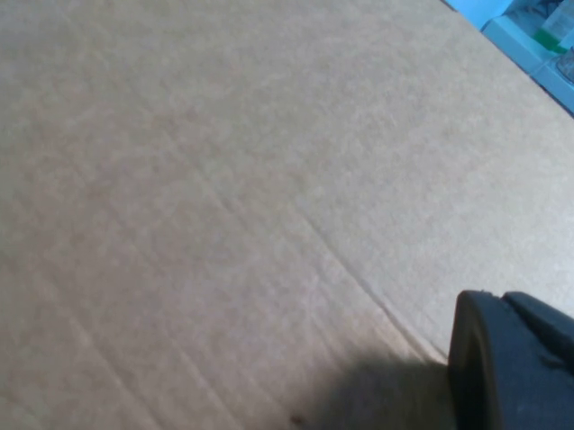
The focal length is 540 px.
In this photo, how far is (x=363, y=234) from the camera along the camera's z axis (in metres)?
0.172

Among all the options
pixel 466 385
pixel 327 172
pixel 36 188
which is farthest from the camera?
pixel 327 172

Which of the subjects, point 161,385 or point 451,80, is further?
point 451,80

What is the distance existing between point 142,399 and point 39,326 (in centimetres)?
2.7

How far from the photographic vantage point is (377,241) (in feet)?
0.568

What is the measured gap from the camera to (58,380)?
4.42 inches

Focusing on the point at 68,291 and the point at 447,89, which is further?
the point at 447,89

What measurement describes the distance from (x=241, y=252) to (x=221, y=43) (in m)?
0.085

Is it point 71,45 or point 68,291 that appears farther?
point 71,45

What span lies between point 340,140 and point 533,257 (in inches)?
3.24

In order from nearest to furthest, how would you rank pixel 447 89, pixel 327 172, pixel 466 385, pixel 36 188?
pixel 466 385 → pixel 36 188 → pixel 327 172 → pixel 447 89

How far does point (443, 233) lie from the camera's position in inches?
7.40

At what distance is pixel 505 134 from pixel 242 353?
164 mm

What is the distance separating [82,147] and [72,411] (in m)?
0.068

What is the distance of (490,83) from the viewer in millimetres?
258

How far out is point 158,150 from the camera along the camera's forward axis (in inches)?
6.12

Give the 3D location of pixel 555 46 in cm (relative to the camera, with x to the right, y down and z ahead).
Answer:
(93.2, -58.7, 192.6)

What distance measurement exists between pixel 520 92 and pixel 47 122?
215mm

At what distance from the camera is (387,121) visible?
0.210m

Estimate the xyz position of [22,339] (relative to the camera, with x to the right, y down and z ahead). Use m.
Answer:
(-0.055, 0.026, 0.114)

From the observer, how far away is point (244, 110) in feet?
0.591

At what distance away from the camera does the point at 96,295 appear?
0.125m

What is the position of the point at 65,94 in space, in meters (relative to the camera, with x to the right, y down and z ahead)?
(-0.061, -0.033, 0.153)
